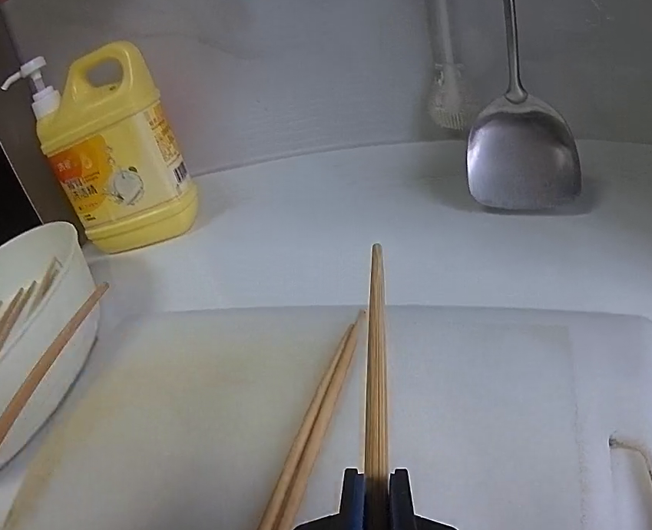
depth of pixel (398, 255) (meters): 0.362
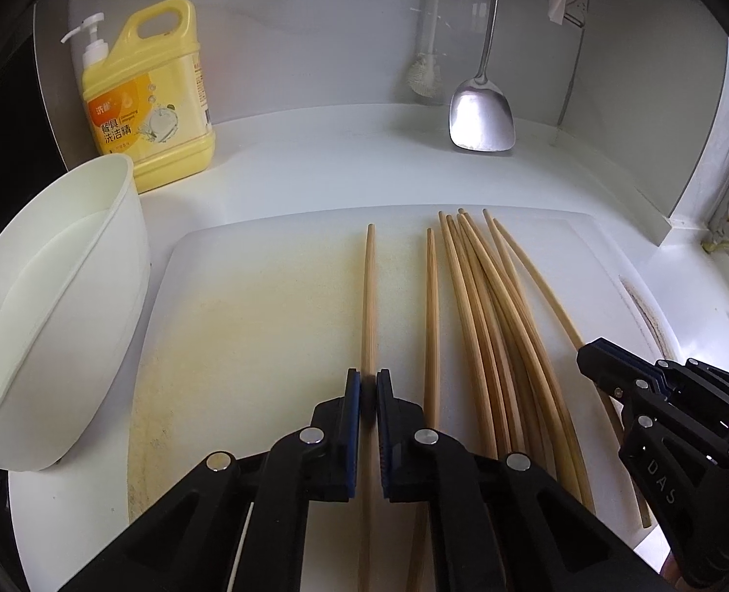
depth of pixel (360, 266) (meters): 0.177
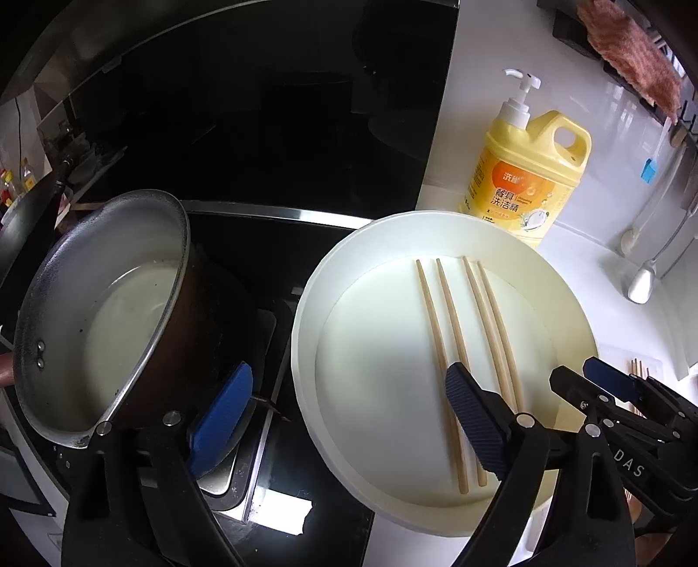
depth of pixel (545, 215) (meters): 0.271
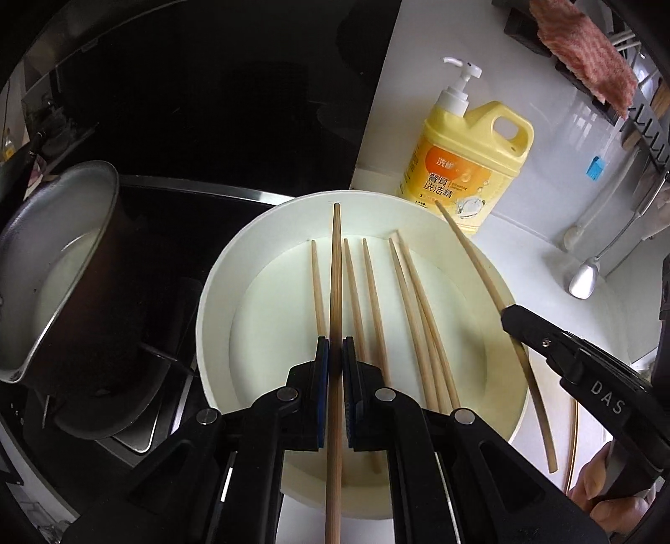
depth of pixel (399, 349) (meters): 0.230
